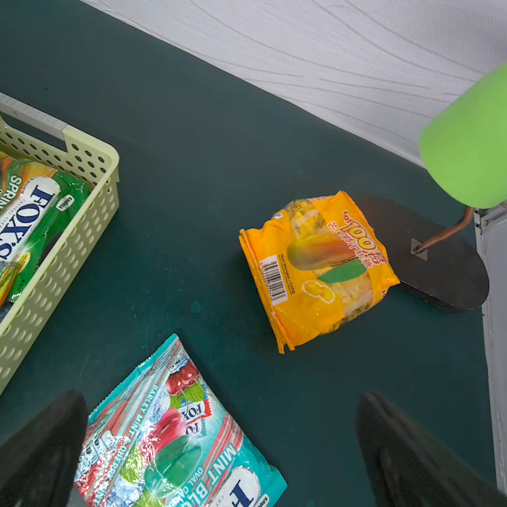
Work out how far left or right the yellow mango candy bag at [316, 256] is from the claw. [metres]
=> Right 0.117 m.
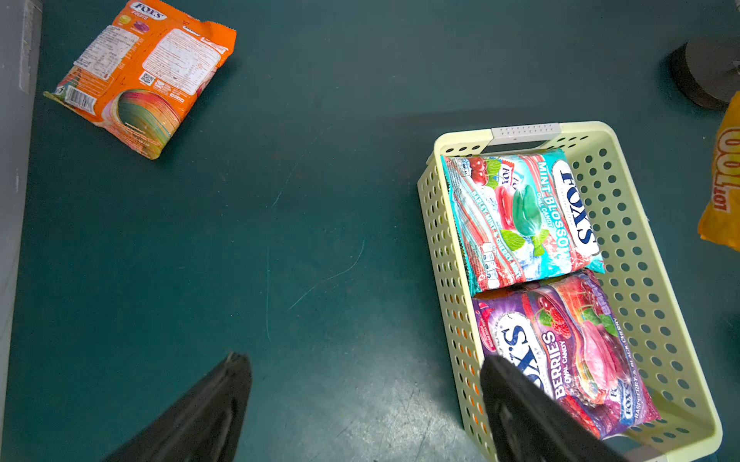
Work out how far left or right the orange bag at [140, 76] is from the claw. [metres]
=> Left 0.249 m.
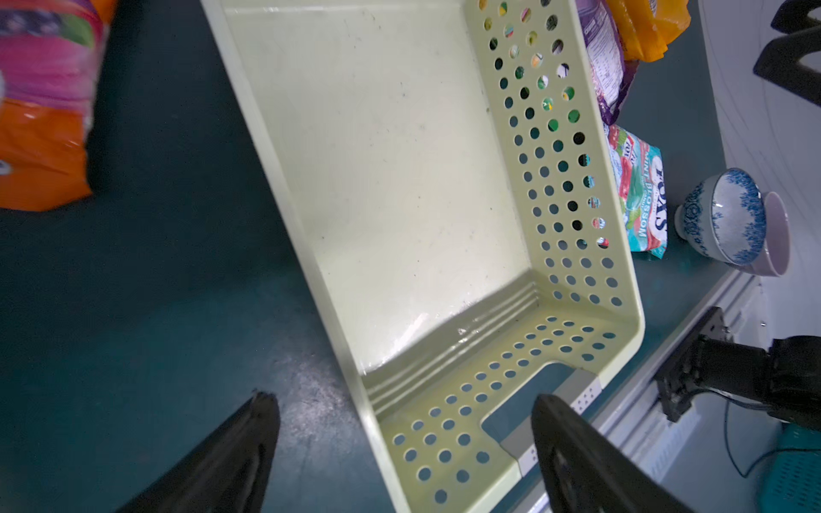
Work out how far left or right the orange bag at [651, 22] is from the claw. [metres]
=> Right 0.249 m.
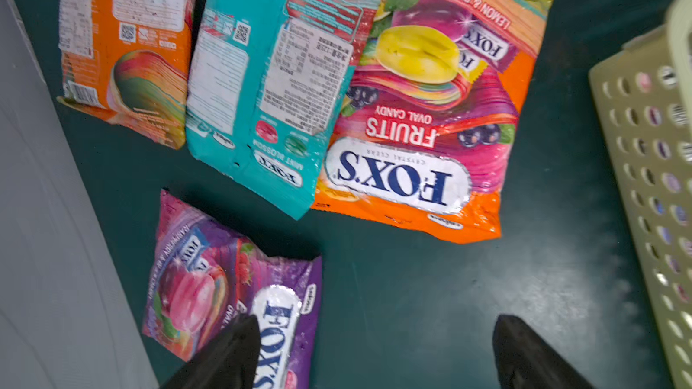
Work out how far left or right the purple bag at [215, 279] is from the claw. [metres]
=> Left 0.124 m.
